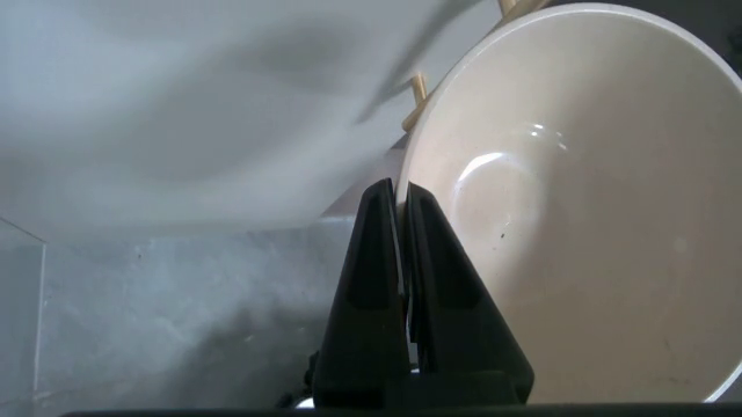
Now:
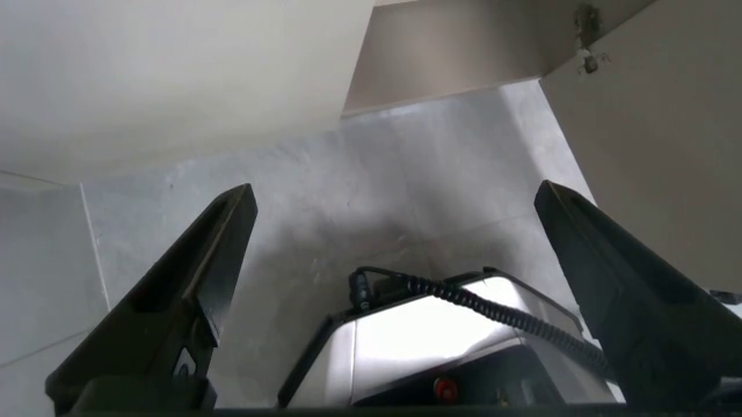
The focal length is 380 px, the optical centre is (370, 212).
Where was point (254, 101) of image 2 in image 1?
[263, 201]
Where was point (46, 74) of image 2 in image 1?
[143, 166]
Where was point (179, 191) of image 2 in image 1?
[145, 263]
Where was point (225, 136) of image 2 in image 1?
[219, 221]
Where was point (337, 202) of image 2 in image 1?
[293, 290]
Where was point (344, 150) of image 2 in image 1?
[305, 245]
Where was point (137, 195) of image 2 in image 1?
[102, 261]
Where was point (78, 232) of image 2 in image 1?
[29, 291]
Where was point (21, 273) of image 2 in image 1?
out of view
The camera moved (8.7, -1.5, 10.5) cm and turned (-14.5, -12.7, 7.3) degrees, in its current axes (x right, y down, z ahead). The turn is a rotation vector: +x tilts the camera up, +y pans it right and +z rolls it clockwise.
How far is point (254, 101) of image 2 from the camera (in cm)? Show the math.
In image 1: (263, 201)
Lens distortion: small
Without the rotation = (263, 201) rotated by (14.5, 12.7, -7.3) degrees = (341, 113)
Disparity in x = 341 − 254 = 87 px
Pixels from centre = 341 − 370 = -29 px
Depth = (focal length × move right − pixels from centre × move ahead) ÷ disparity = (380 × 8.7 − (-29) × 10.5) ÷ 87 = (3306 − (-304.5)) ÷ 87 = 3610.5 ÷ 87 = 41.5 cm
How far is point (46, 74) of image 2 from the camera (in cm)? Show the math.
In image 1: (143, 166)
Lens distortion: small
Without the rotation = (143, 166) rotated by (14.5, 12.7, -7.3) degrees = (228, 97)
Disparity in x = 228 − 46 = 182 px
Pixels from centre = 228 − 370 = -142 px
Depth = (focal length × move right − pixels from centre × move ahead) ÷ disparity = (380 × 8.7 − (-142) × 10.5) ÷ 182 = (3306 − (-1491)) ÷ 182 = 4797 ÷ 182 = 26.4 cm
